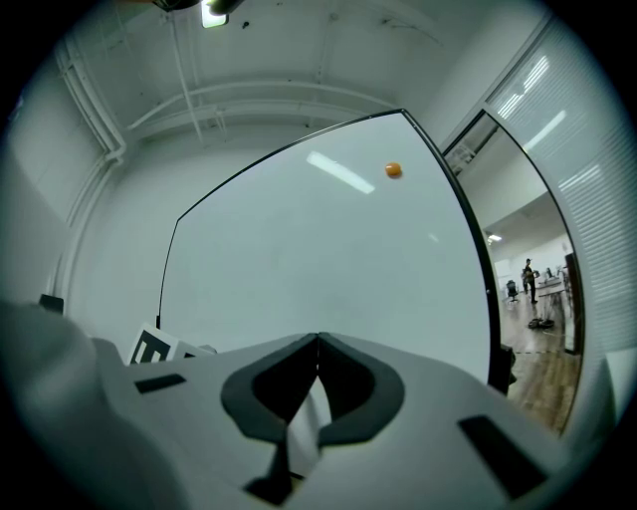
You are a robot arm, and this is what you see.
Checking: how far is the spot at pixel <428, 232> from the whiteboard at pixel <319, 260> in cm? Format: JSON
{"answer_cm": 18.1}
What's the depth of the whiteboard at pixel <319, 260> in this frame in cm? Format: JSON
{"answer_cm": 25.8}
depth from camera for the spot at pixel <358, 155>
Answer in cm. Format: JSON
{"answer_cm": 29.2}
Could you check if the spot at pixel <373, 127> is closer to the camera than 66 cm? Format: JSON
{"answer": true}
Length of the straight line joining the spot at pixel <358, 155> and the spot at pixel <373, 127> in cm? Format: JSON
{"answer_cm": 12.1}
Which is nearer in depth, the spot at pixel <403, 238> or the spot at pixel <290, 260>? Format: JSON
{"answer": "spot at pixel <403, 238>"}
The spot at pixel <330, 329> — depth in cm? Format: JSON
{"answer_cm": 21.7}
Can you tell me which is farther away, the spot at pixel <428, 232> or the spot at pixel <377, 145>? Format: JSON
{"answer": "spot at pixel <377, 145>"}
